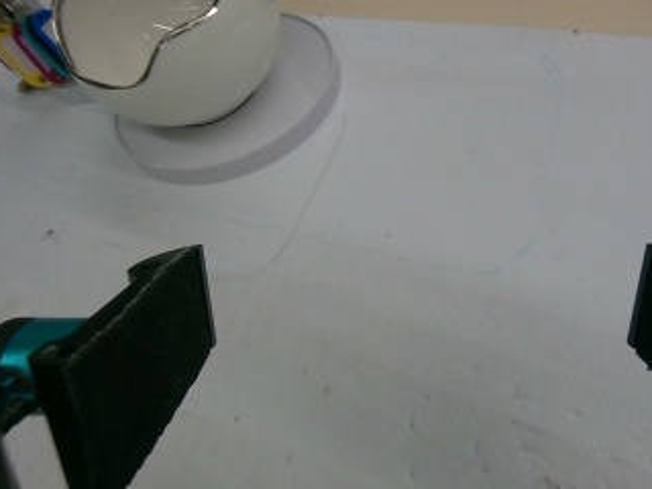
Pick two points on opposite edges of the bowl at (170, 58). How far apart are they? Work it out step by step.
True size ≈ 12.1 cm
Edge pixels: (68, 63), (272, 63)
Size in the image = 272 - 68 = 204 px
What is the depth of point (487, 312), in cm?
21.4
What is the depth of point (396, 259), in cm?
23.7
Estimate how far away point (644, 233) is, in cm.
22.1
